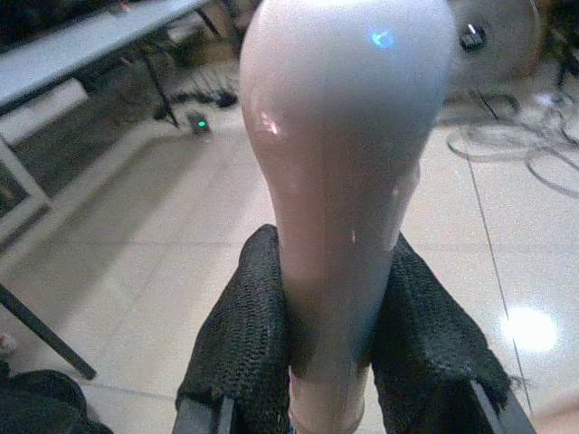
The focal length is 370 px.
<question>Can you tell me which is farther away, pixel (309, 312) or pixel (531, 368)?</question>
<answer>pixel (531, 368)</answer>
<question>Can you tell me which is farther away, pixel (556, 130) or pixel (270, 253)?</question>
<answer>pixel (556, 130)</answer>
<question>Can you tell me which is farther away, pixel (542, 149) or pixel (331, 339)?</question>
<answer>pixel (542, 149)</answer>
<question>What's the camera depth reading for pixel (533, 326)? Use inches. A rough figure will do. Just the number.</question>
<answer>32</answer>
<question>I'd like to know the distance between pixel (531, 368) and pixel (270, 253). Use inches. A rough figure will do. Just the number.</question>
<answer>35</answer>
